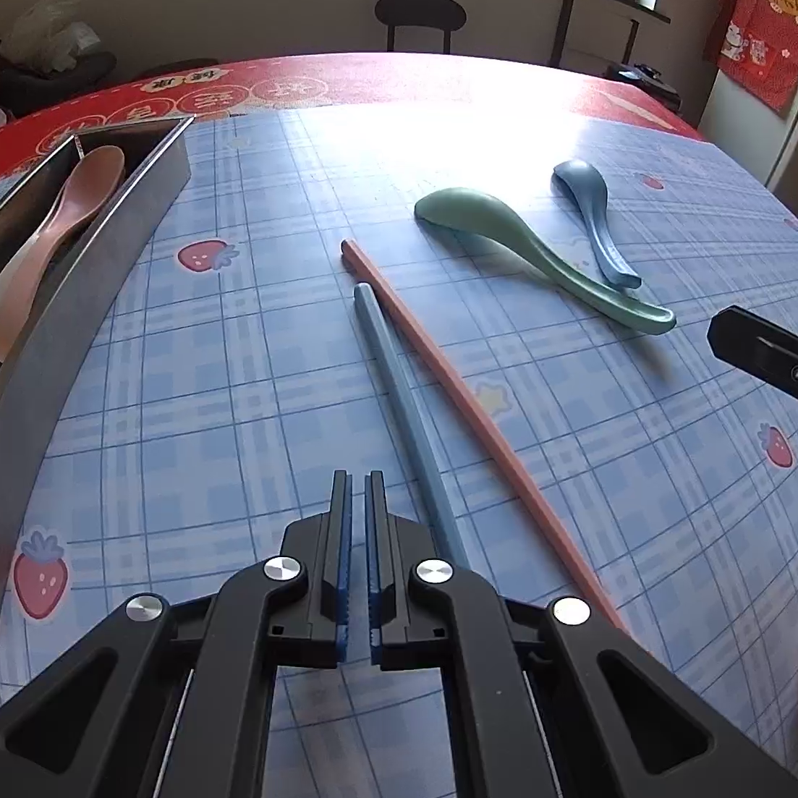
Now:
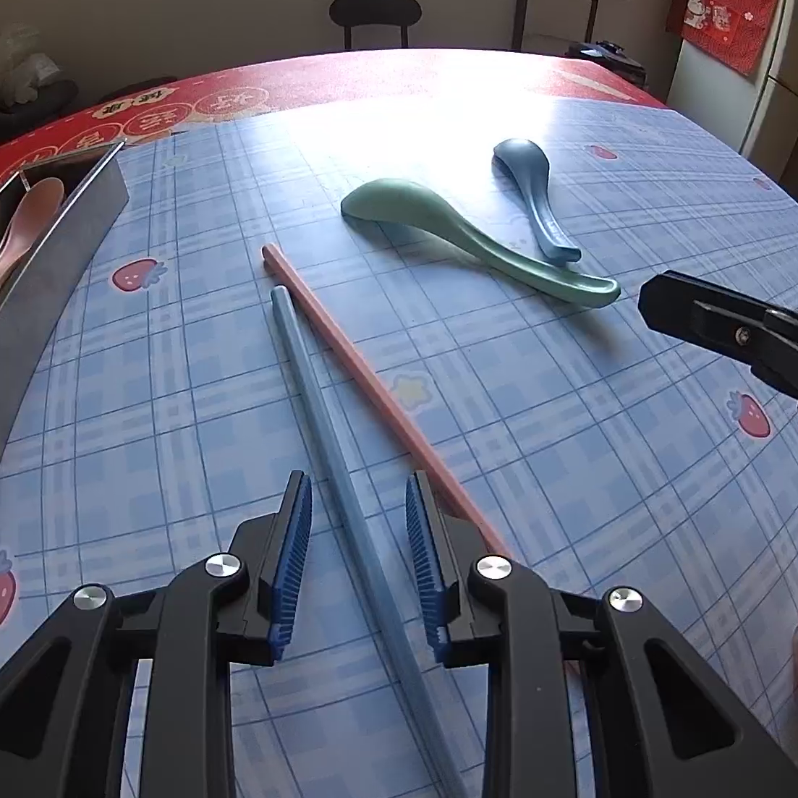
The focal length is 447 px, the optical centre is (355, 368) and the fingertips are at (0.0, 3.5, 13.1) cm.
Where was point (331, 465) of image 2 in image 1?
[423, 465]
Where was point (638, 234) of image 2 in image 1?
[684, 266]
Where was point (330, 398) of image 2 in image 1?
[418, 399]
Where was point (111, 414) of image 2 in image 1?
[183, 399]
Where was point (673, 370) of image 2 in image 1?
[714, 398]
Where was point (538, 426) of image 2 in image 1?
[604, 441]
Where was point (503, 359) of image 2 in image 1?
[572, 375]
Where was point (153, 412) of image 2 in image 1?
[230, 399]
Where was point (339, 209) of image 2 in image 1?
[413, 211]
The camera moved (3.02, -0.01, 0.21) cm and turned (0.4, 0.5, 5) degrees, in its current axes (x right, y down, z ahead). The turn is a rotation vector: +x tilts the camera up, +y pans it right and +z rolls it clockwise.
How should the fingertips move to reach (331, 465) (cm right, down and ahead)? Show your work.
Same point in image 1: (423, 465)
Lens distortion: small
Without the rotation = (423, 465) rotated by (-0.4, -0.5, -5) degrees = (427, 462)
Parallax in x = 427 − 331 = 96 px
Pixels from centre = 427 − 355 = 72 px
Depth = (focal length × move right − pixels from centre × move ahead) / parallax = (447 × 3.02 − 72 × 0.21) / 96 = (1349.94 − 15.12) / 96 = 1334.82 / 96 = 13.9 cm
Right of the camera = (x − centre x) × depth / focal length = (331 − 355) × 13.9 / 447 = -0.7 cm
Down from the camera = (y − centre y) × depth / focal length = (465 − 368) × 13.9 / 447 = 3.0 cm
Offset = (right, down, depth) − fingertips = (-0.7, 3.0, 13.9) − (0.0, 3.5, 13.1) = (-0.7, -0.5, 0.8) cm
Would the fingertips close on that exact spot? maybe
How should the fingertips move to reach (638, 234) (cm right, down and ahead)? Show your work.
Same point in image 1: (684, 266)
Lens distortion: too large to triangulate
Estimated depth ≈ 22.5 cm
Right of the camera ≈ 17.4 cm
Down from the camera ≈ -8.2 cm
Offset = (right, down, depth) − fingertips = (17.4, -8.2, 22.5) − (0.0, 3.5, 13.1) = (17.4, -11.7, 9.4) cm
Would the fingertips close on that exact spot? no
